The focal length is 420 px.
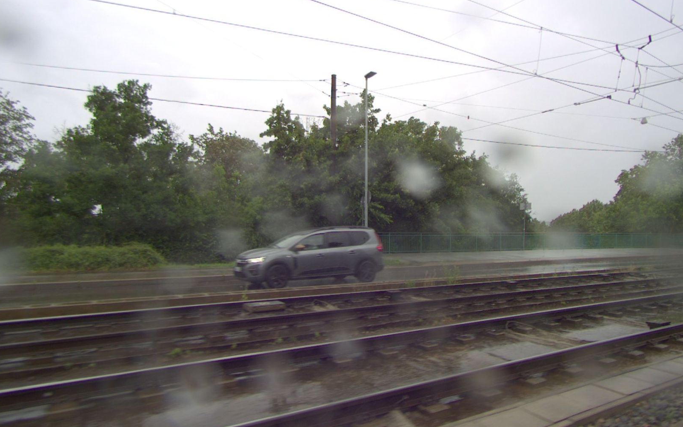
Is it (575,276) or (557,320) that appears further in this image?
(575,276)

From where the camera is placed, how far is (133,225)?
20.5 m

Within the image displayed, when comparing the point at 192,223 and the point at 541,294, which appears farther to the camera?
the point at 192,223

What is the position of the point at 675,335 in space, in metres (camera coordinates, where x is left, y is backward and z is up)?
(-4.71, -6.06, -1.65)

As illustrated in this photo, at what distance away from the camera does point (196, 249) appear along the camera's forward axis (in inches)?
857

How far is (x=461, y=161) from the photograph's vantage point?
27.8 metres

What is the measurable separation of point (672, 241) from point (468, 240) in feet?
87.5

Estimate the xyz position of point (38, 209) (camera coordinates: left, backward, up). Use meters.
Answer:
(12.71, -17.11, 0.18)

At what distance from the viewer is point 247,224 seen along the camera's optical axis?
2295cm

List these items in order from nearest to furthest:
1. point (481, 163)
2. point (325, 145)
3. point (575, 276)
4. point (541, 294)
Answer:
1. point (541, 294)
2. point (575, 276)
3. point (325, 145)
4. point (481, 163)

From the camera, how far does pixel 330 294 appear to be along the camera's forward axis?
8622 millimetres

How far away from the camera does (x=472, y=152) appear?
62.4 m

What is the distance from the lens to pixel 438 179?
27.8 metres

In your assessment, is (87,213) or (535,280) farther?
(87,213)

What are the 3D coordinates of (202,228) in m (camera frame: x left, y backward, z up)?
(7.36, -21.92, -0.78)

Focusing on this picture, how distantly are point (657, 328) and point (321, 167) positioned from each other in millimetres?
19823

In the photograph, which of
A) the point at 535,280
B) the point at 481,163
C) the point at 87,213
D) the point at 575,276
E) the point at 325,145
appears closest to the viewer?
the point at 535,280

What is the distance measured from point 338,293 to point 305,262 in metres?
2.86

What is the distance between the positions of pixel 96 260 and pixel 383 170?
62.9 ft

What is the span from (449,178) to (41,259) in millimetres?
22387

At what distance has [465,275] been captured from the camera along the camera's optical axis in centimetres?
1194

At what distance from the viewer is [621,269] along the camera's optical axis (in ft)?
49.4

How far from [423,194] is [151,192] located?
51.1 feet
